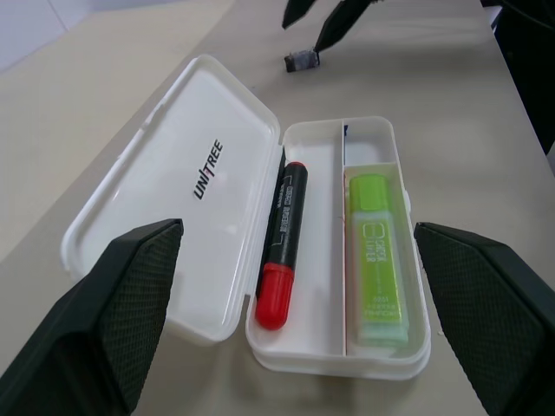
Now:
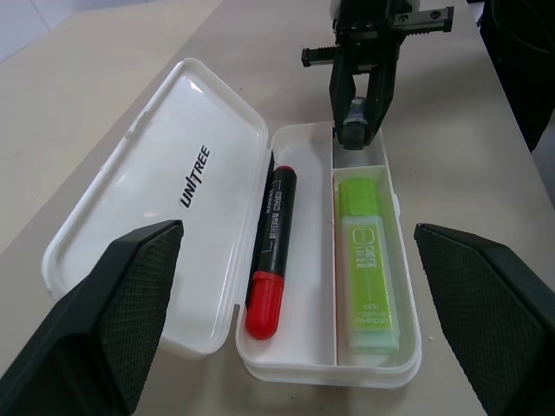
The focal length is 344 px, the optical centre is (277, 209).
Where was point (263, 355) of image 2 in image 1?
[272, 344]
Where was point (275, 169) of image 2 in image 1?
[286, 165]
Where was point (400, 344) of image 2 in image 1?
[409, 336]
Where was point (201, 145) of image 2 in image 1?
[214, 139]
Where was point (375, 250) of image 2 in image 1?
[385, 245]
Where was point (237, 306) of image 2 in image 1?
[247, 296]
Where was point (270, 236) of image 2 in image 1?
[281, 229]
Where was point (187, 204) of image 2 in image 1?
[200, 196]
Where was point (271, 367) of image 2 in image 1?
[281, 356]
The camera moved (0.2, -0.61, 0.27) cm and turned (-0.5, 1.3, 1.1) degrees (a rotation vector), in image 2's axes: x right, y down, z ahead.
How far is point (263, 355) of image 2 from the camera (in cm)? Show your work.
Match in image 1: (272, 344)
Lens distortion: small
With the camera's turn undone = (272, 344) rotated by (0.5, -1.3, -1.1) degrees = (267, 341)
Parallax in y = 341 - 355 = -14 px
Pixels from centre = 341 - 209 = 132 px
Depth = (focal length * move down - pixels from centre * move ahead) / parallax = (344 * (-0.61) - 132 * 0.27) / (-14) = (-209.84 - 35.64) / (-14) = -245.48 / (-14) = 17.5 cm
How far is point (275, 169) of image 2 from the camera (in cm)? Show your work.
Match in image 1: (286, 165)
Lens distortion: small
With the camera's turn undone = (286, 165) rotated by (0.5, -1.3, -1.1) degrees = (277, 162)
Parallax in y = 162 - 169 = -7 px, too small to triangulate
Depth by eye: about 26.3 cm
